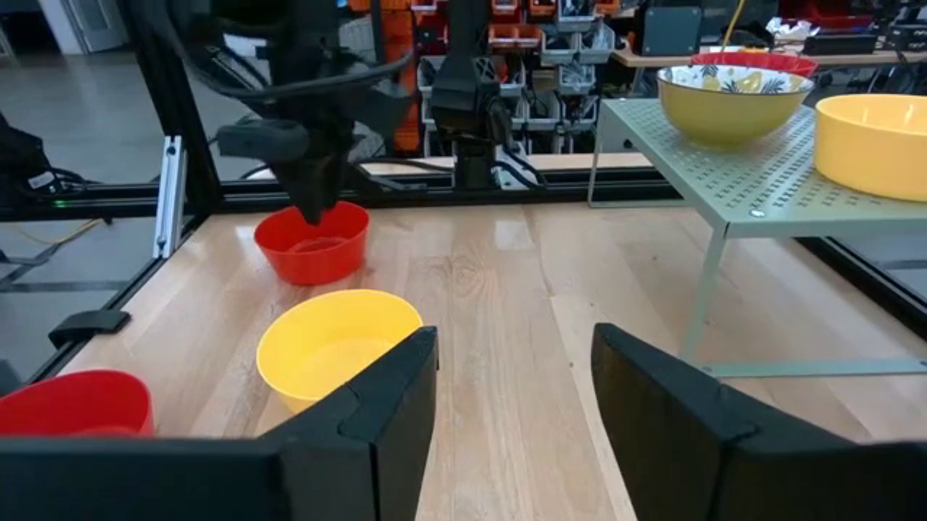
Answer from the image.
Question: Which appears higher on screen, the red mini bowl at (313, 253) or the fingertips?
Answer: the red mini bowl at (313, 253)

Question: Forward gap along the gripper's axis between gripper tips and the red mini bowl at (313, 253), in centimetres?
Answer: 32.7 centimetres

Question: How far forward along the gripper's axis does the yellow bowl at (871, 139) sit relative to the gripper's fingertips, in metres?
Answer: 0.210 metres

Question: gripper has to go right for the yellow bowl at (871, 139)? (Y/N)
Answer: Y

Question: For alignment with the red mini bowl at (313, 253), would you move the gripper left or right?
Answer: left

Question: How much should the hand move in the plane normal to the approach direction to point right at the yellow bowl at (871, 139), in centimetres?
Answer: right 24.8 centimetres, up 2.5 centimetres

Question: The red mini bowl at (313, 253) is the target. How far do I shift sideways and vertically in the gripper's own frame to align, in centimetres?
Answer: left 15.7 centimetres, down 9.4 centimetres

